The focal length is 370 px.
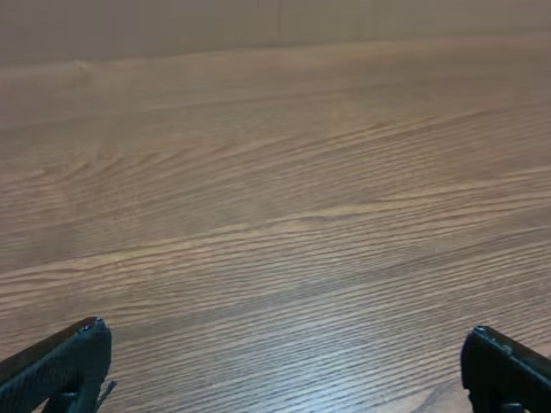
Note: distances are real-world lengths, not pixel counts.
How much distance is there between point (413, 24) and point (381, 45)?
0.291 ft

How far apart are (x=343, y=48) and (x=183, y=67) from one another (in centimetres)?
26.3

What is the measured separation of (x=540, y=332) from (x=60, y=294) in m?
0.34

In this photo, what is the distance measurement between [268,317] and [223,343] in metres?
0.03

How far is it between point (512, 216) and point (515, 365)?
1.027ft

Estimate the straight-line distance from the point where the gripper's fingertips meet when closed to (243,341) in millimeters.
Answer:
158

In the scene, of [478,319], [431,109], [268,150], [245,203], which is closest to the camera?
[478,319]

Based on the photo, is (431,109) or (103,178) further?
(431,109)

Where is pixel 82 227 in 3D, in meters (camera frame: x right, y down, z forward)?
(-0.158, 0.017, 0.310)

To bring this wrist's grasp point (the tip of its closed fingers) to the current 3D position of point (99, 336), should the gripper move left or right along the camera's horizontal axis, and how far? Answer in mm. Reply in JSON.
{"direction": "left", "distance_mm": 46}

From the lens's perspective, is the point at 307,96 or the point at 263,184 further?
the point at 307,96

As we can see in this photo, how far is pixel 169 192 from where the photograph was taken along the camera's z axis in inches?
13.51

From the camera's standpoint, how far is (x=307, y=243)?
30.4cm

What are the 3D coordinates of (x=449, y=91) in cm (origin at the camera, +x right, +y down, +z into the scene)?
(24.5, -16.2, 51.4)

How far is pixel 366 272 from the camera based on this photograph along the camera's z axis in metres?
0.28

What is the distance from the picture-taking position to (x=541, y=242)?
311mm

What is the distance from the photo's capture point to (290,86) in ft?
1.65

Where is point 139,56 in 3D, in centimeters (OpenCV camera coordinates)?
(-20.0, -22.1, 55.6)

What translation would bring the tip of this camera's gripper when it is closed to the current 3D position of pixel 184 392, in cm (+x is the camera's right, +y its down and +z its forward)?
(-5.6, 7.5, 12.4)

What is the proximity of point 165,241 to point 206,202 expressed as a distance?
0.175ft

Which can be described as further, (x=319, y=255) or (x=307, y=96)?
(x=307, y=96)

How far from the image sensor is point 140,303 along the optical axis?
260 mm

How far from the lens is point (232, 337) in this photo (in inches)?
9.60

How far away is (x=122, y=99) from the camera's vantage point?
1.523 feet

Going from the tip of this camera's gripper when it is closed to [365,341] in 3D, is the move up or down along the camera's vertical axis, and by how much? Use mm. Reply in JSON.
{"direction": "down", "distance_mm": 55}

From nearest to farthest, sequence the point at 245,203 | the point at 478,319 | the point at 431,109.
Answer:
1. the point at 478,319
2. the point at 245,203
3. the point at 431,109

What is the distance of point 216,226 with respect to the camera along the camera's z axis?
1.033 ft
